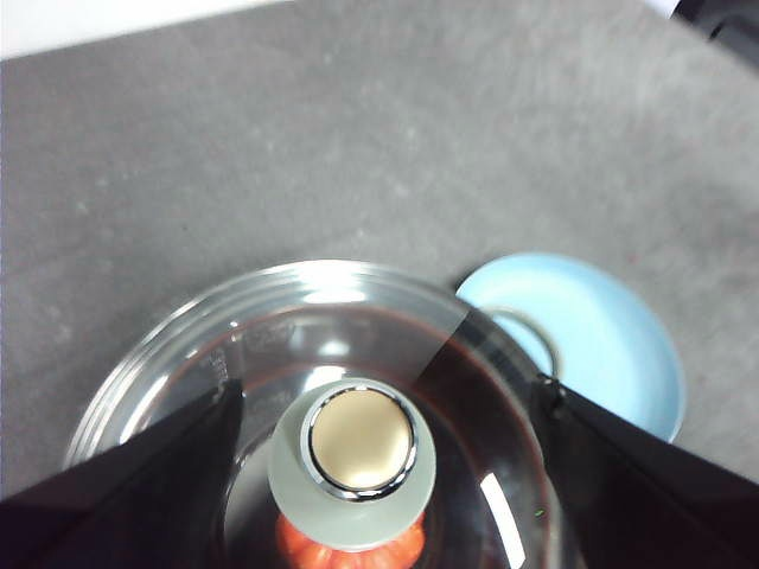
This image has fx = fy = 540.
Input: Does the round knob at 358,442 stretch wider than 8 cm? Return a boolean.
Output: False
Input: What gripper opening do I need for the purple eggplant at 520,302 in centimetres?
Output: Not in the image.
